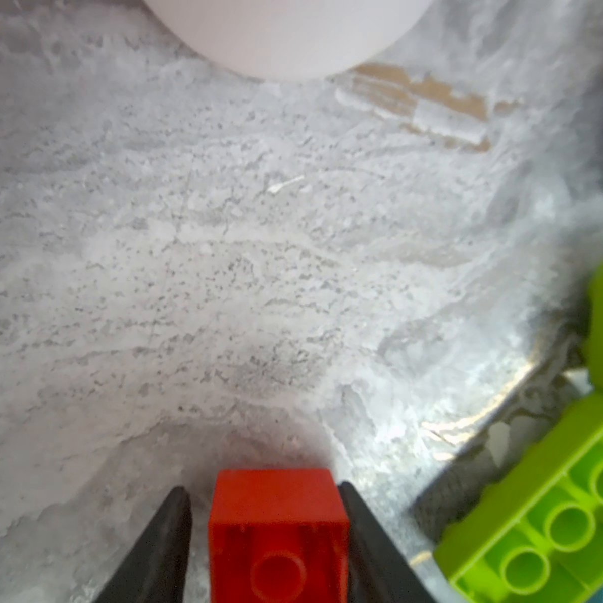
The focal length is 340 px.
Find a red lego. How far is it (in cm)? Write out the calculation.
Location: (279, 520)
Edge pixels: (208, 536), (348, 536)
Size in pixels = 348 - 208 = 140 px
Physical size: about 3.2 cm
Distance = focal length * physical size / size in pixels = 340 * 3.2 / 140 = 7.8 cm
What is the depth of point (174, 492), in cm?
8.9
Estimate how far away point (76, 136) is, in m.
0.088
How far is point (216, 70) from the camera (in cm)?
8.6
